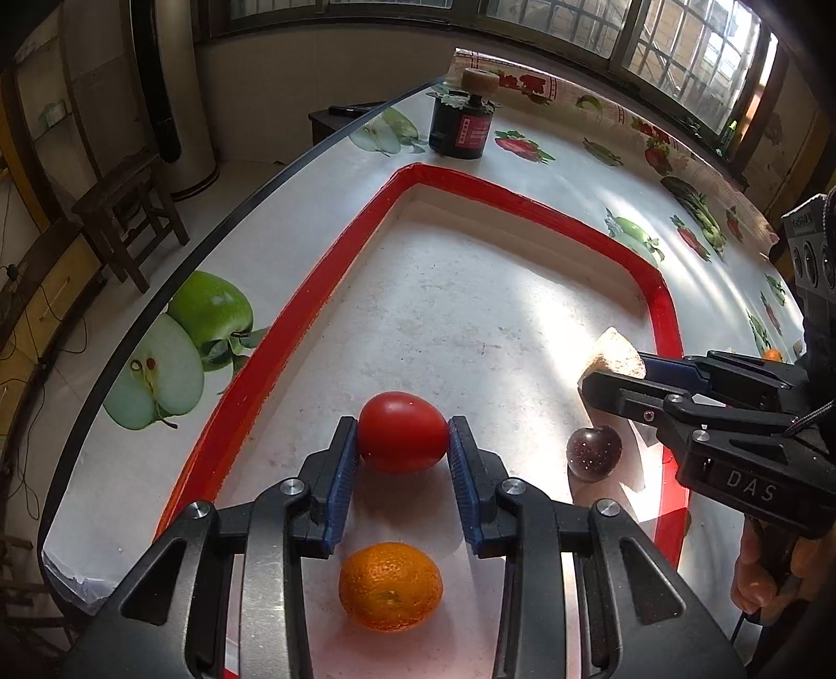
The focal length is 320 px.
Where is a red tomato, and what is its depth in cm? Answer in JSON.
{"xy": [403, 436], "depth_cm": 10.5}
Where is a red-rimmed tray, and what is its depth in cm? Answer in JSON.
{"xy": [293, 334], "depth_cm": 13.3}
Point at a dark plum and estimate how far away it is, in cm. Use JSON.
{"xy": [594, 452], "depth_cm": 11.3}
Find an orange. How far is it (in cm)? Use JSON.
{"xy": [390, 585], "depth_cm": 7.7}
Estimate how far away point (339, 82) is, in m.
1.082
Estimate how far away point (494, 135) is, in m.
0.325
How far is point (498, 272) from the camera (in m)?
0.189
